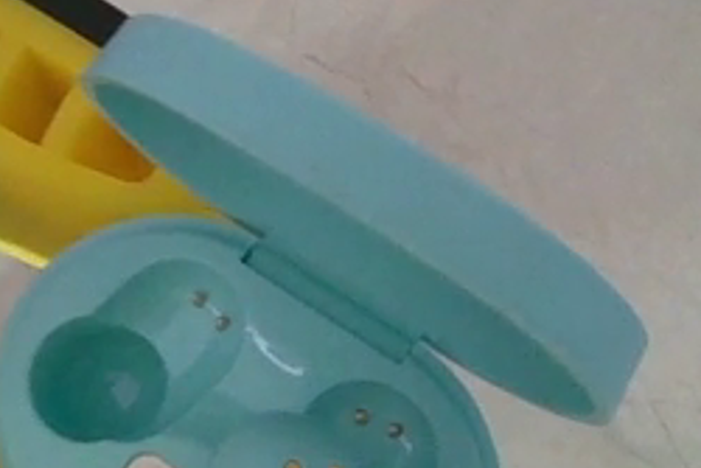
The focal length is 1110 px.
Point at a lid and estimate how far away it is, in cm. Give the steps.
Pixel: (346, 197)
Endpoints: (96, 62), (633, 372)
Size in the image = sqrt((633 - 96)^2 + (372 - 62)^2) = 620 px
True size: about 5.7 cm
Depth = focal length * true size / size in the image = 1110 * 5.7 / 620 = 10.2 cm
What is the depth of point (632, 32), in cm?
38.0
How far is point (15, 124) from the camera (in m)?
0.138
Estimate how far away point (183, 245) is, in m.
0.127
